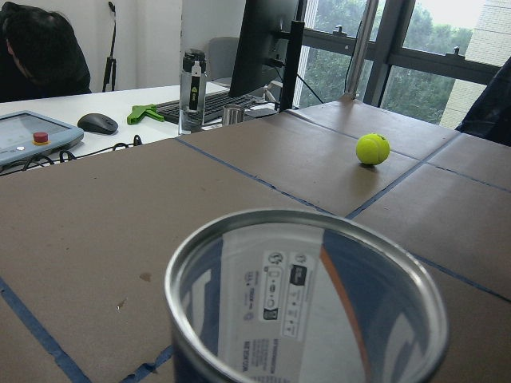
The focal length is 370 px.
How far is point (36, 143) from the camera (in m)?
0.811
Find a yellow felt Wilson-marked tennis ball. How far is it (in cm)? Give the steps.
Pixel: (373, 147)
Endpoints: (356, 149), (390, 149)
Size in the image = 390 − 356 = 34 px
Physical size ≈ 6.5 cm
Depth = focal length × physical size ÷ size in the image = 370 × 6.5 ÷ 34 = 70.7 cm
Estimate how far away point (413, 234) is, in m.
0.552
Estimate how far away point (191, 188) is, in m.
0.584
